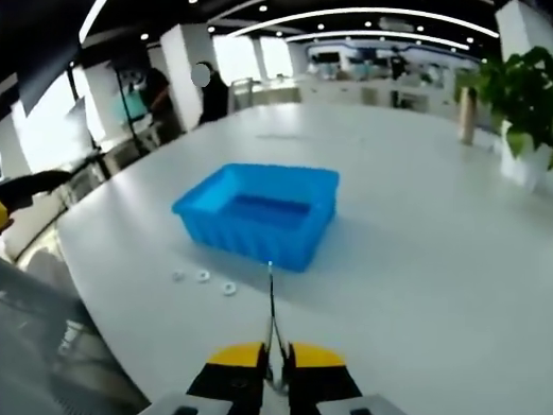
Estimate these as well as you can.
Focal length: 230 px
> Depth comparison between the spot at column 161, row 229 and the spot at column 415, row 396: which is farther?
the spot at column 161, row 229
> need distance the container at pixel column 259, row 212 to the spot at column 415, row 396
around 27.1 cm
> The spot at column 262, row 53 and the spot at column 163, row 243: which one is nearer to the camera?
the spot at column 163, row 243
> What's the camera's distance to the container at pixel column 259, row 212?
around 30.0 cm
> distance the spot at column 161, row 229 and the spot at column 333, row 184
around 25.5 cm
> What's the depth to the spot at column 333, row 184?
around 23.6 cm
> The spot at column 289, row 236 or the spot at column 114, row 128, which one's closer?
the spot at column 289, row 236
